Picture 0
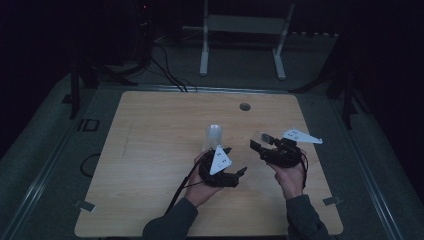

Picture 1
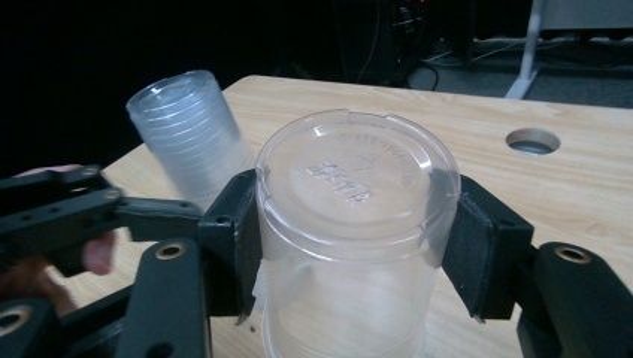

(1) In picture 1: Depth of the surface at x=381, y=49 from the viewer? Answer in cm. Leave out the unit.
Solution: 154.1
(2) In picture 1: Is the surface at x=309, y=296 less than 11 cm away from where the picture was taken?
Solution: Yes
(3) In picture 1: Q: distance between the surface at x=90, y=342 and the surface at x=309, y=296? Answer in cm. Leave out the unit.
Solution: 4.6
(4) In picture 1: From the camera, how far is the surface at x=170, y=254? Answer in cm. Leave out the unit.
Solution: 6.8
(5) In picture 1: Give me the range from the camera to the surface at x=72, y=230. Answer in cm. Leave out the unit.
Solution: 14.2
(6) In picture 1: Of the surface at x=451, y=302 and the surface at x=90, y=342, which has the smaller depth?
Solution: surface at x=90, y=342
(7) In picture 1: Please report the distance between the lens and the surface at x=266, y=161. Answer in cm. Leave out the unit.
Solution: 8.4
